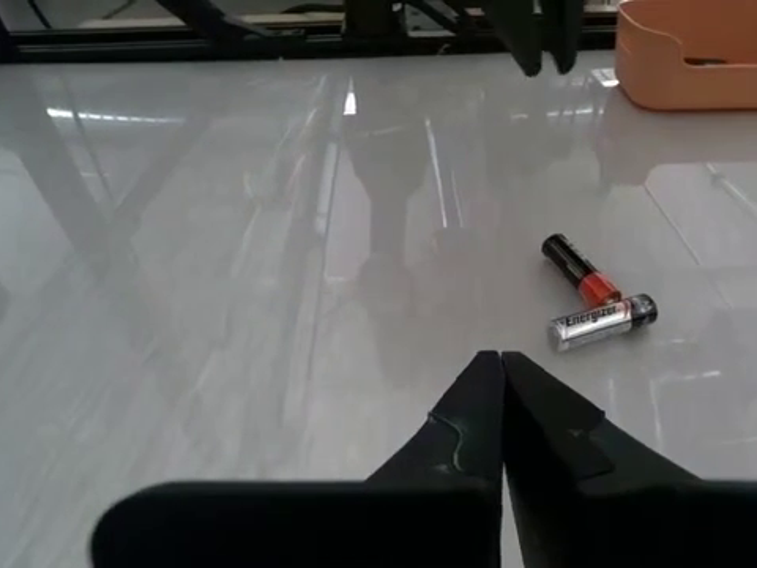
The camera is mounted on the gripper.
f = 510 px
Prompt: Which way, up or down in the image, would the orange bin at 738,68 have to slide to end up at the silvery battery?
[A] up
[B] down
Response: [B] down

Prompt: which side of the image does the orange bin at 738,68 need to move toward to line up with the gripper?
[A] left
[B] right
Response: [A] left

Prompt: Holding the gripper in place, does the silvery battery have to shift left to align with it horizontally?
[A] Yes
[B] No
Response: [A] Yes

Prompt: Is the silvery battery supposed to come closer to the camera or go farther from the camera to get to the orange bin at 738,68?
[A] farther
[B] closer
Response: [A] farther

